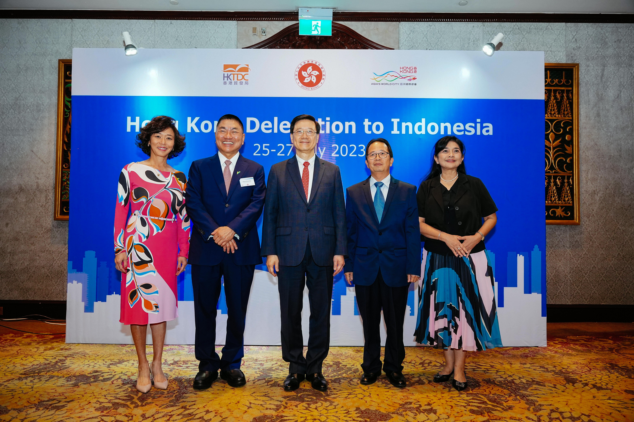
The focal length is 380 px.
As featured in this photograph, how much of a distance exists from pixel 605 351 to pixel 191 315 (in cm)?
391

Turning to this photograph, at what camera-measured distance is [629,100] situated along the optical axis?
4.77 metres

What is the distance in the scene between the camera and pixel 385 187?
2.73 metres

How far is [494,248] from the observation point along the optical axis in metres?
3.73

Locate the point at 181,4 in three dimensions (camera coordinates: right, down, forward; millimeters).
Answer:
(-1643, -2506, 4598)

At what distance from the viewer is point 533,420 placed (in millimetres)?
2184

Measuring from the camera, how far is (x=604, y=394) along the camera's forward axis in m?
2.55

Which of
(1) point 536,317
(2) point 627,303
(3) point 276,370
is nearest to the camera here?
(3) point 276,370

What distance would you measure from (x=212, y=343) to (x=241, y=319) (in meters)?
0.26

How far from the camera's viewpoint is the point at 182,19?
15.6 ft

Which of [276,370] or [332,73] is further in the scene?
[332,73]

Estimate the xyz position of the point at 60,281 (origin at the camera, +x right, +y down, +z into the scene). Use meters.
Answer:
(-3.17, 0.87, 4.68)

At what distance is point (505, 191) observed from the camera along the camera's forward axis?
3.71 meters

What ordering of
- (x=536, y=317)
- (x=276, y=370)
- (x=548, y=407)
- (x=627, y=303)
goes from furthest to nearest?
(x=627, y=303)
(x=536, y=317)
(x=276, y=370)
(x=548, y=407)

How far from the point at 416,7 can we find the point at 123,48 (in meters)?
3.42

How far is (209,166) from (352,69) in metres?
1.85

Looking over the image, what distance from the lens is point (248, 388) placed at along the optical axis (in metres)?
2.60

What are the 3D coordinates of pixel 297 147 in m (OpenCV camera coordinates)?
(-0.13, -0.45, 2.67)

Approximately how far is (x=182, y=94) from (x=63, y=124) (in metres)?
2.08

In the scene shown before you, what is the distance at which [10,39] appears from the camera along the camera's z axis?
478 centimetres

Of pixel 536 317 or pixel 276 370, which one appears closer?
pixel 276 370

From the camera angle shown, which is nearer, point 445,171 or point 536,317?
point 445,171

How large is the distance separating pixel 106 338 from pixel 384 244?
288 cm
